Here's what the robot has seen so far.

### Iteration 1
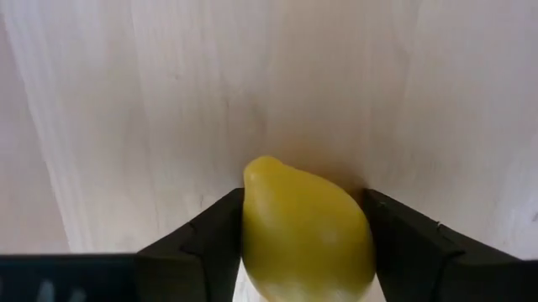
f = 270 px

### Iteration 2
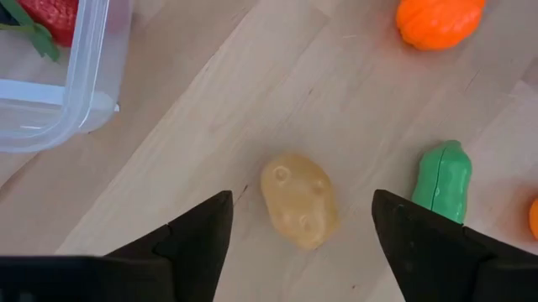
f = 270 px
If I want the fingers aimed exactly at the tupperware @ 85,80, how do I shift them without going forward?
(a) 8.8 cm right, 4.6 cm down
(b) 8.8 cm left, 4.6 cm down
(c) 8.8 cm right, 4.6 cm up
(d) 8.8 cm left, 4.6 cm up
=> (d) 8.8 cm left, 4.6 cm up

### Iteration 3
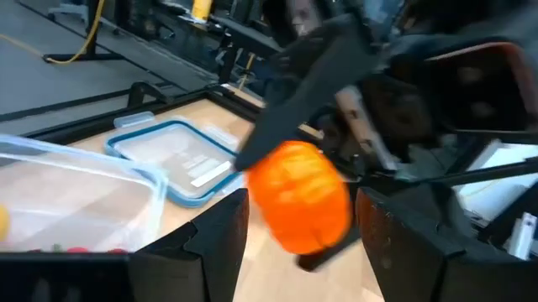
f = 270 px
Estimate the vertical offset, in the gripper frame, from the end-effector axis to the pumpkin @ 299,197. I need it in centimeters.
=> 0.6 cm up

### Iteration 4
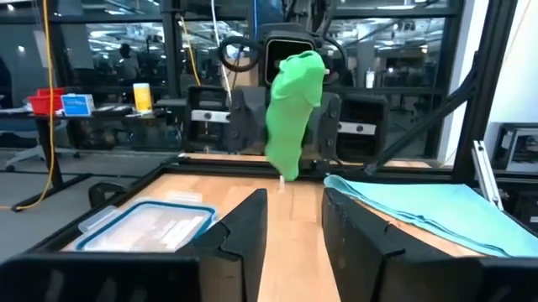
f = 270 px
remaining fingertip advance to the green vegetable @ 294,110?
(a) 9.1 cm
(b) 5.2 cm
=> (b) 5.2 cm

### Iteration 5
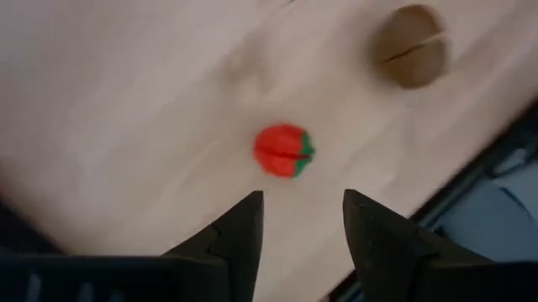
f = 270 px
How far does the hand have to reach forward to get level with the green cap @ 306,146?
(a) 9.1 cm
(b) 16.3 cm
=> (a) 9.1 cm

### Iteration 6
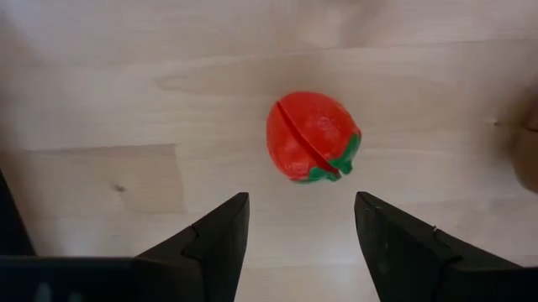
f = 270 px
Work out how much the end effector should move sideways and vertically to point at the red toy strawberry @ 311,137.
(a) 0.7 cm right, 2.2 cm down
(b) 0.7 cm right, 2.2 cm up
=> (b) 0.7 cm right, 2.2 cm up
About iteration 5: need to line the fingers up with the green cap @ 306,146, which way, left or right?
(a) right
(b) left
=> (a) right
